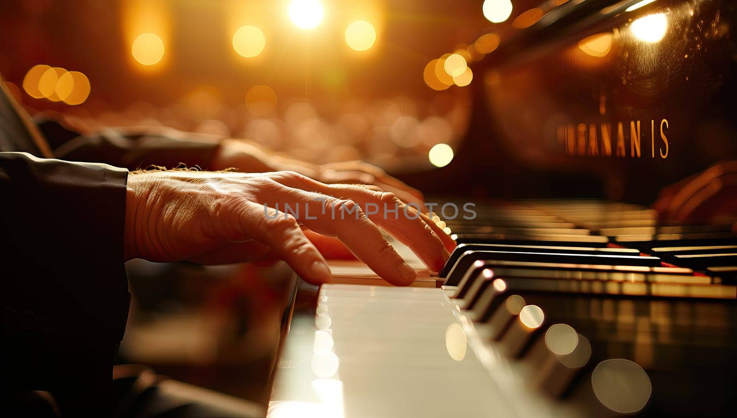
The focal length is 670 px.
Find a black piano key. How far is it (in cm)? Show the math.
Pixel: (571, 274)
Edges: (456, 292), (708, 276)
Apparent size = sqrt((708 - 456)^2 + (292 - 276)^2) = 253 px
Real size ≈ 9.0 cm
Distance = focal length * real size / apparent size = 670 * 9.0 / 253 = 23.8 cm
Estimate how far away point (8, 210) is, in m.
0.251
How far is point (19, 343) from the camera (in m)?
0.242
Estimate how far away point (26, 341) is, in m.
0.241
